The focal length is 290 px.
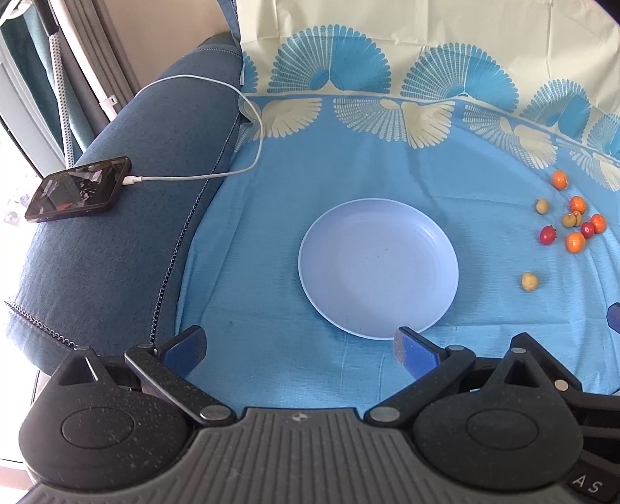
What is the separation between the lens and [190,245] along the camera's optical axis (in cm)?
37.4

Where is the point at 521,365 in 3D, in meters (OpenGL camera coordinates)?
(0.076, -0.037, -0.074)

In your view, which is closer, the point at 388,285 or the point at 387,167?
the point at 388,285

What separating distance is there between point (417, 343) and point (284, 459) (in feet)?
0.27

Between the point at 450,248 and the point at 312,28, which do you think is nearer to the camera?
the point at 450,248

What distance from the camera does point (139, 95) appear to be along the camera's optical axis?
1.270 ft

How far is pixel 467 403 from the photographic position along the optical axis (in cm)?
5.8

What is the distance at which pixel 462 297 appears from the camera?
0.31 m

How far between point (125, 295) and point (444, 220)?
1.359ft

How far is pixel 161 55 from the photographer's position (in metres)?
0.65

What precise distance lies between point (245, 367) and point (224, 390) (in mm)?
37

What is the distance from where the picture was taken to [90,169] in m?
0.26

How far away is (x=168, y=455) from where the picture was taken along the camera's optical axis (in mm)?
43

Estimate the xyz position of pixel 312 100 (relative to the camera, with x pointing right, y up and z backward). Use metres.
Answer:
(0.021, 0.333, -0.542)

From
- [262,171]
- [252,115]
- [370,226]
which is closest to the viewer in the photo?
[370,226]

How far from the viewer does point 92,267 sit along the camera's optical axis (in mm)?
226

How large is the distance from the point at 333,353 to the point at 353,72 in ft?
1.73

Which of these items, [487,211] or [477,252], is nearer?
[477,252]

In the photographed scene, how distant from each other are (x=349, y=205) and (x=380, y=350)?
0.619 ft

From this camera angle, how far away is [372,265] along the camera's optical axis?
34.7 cm

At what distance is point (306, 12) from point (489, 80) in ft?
1.32

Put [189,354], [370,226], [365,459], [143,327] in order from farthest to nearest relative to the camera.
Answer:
1. [370,226]
2. [143,327]
3. [189,354]
4. [365,459]

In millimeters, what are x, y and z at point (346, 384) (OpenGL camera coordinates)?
(45, -129, -279)
